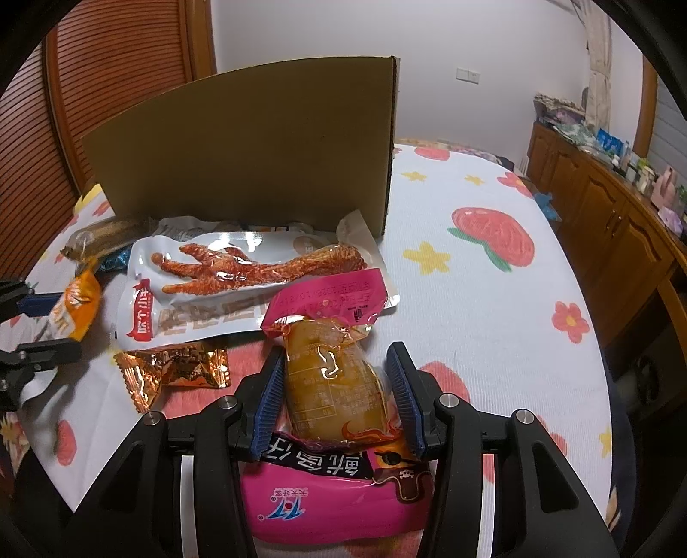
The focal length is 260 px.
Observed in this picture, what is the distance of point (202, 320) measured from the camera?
0.128 meters

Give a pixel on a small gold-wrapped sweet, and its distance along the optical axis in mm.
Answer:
(172,369), 108 mm

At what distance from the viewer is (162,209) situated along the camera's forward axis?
0.195m

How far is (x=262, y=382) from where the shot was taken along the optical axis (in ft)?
0.270

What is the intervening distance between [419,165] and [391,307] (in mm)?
193

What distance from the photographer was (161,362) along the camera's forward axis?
10.6cm

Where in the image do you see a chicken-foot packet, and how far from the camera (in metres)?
[241, 283], 0.131 metres

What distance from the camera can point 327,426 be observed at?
76mm

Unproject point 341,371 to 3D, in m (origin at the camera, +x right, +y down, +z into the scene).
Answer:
(0.002, 0.029, 0.086)

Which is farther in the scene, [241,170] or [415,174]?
[415,174]

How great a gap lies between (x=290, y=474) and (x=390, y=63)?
0.173 meters

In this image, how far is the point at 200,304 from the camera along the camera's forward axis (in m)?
0.128

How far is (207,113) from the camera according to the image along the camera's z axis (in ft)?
0.401

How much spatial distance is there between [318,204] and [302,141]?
4.5 centimetres

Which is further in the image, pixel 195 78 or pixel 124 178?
pixel 195 78

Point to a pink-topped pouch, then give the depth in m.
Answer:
(331, 369), 0.086 m

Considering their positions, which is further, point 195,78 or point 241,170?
point 195,78

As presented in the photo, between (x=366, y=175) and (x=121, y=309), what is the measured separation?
0.553ft

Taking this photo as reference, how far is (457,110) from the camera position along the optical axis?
4.727 ft

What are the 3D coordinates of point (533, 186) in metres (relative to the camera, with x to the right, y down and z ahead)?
(1.332, -0.667, 1.340)
